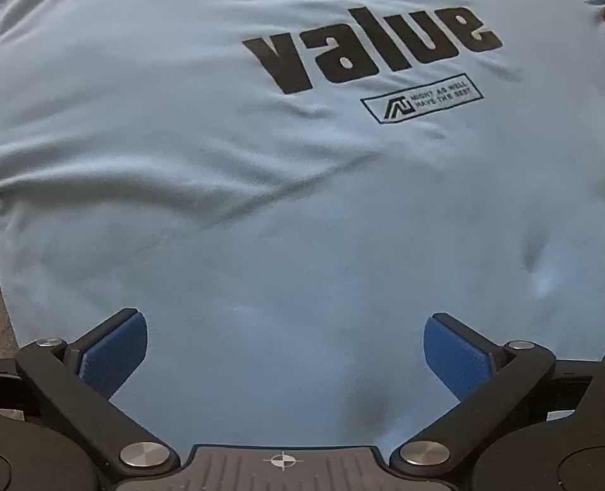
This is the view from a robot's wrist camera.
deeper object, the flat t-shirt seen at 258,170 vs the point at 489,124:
The point at 489,124.
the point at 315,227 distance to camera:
21.2 cm.
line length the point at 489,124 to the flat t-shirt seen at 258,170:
14.2 cm.
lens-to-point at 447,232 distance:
22.3 cm.
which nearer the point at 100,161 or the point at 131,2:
The point at 100,161.
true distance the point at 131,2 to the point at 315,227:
18.8 cm.
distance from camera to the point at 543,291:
21.9 cm.
